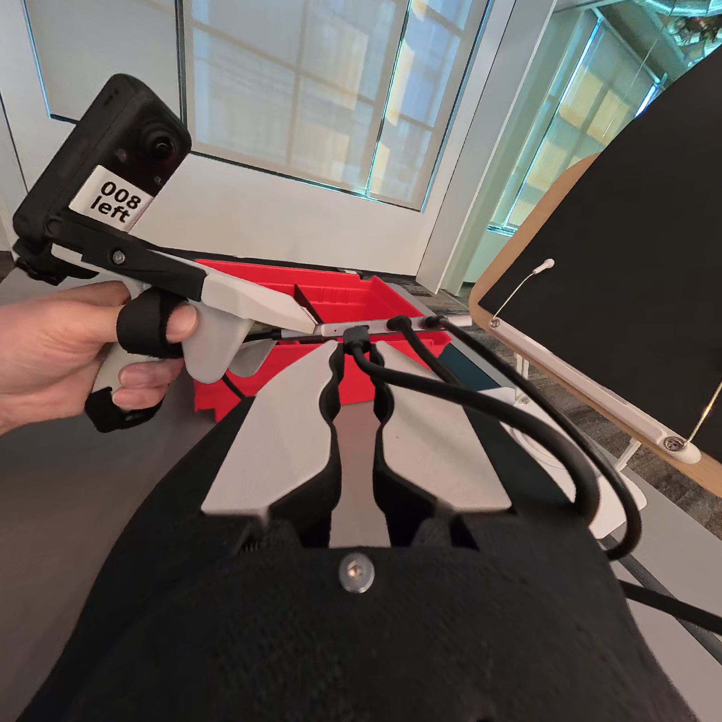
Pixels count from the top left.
**Guess how far point column 320, row 681 is from the lens. Report lengths in metres.**
About 0.040 meters.

**Guess how far point column 43, row 527 is from the lens. Report lengths in metres.**
About 0.207 meters.

**Guess how far point column 107, row 563 is from the lens. Report lengths in metres.**
About 0.055 meters.

**Guess how far point column 118, row 224 is from the lens. Report lengths in metres.**
About 0.197 meters.

**Guess how far point column 343, row 412 is from the lens. Report lengths in metres.**
About 0.377 meters.

**Guess how far point column 582, row 687 is from the lens. Report lengths in metres.**
About 0.039 meters.

**Range to point column 213, row 191? Report lengths in metres.**
2.372 meters from the camera.

**I want to know how far point column 582, row 687 is from point column 213, row 191. Report lengths in metres.**
About 2.954 meters apart.

